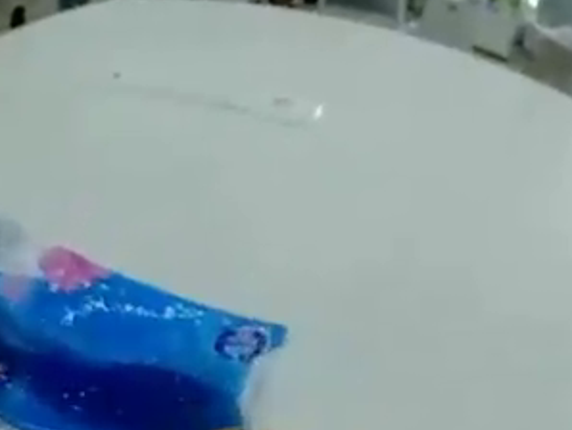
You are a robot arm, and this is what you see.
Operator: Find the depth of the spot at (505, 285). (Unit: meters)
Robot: 0.226 meters.
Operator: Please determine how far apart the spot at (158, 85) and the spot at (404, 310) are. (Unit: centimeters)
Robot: 34.2 centimeters.
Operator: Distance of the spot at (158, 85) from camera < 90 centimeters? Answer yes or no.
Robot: Yes.
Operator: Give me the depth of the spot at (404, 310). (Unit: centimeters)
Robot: 20.1 centimeters.
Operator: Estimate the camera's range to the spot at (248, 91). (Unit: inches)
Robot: 16.1 inches.
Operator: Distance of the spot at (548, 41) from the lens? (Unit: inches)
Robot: 92.1 inches.
